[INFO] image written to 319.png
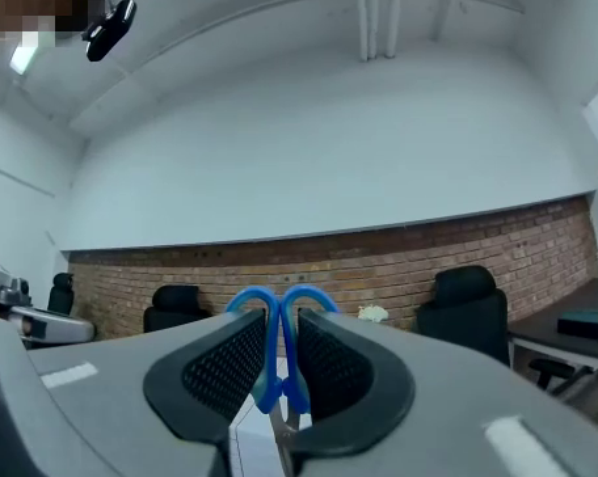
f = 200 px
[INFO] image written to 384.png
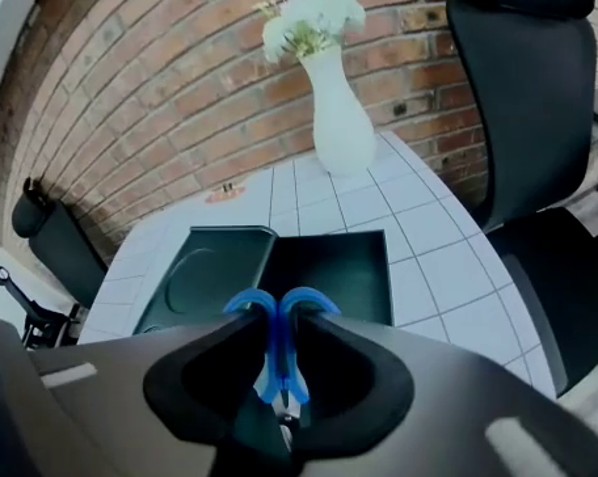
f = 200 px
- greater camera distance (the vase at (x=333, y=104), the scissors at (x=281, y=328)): The vase.
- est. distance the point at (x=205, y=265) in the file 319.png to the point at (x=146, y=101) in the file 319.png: 7.2ft.
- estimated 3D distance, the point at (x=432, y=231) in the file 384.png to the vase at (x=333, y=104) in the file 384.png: 0.7ft.
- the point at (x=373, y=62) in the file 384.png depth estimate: 0.9ft.
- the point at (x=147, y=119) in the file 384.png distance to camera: 1.0ft.
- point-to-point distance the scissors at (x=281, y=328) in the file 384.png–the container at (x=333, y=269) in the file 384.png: 0.5ft.
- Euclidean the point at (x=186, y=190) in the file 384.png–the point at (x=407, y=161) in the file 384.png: 1.7ft.
